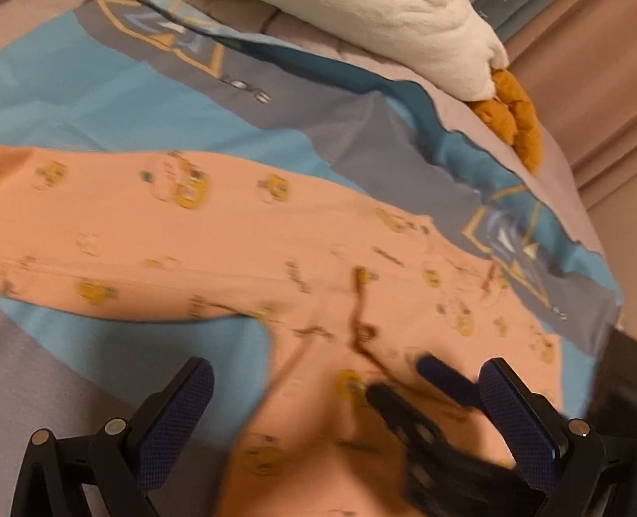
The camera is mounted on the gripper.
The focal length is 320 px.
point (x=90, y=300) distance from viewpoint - 0.12 meters
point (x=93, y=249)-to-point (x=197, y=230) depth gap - 0.03 meters
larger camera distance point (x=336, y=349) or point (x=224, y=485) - Point (x=336, y=349)
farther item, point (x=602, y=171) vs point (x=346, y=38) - Point (x=602, y=171)
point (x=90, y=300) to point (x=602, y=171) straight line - 1.30 meters
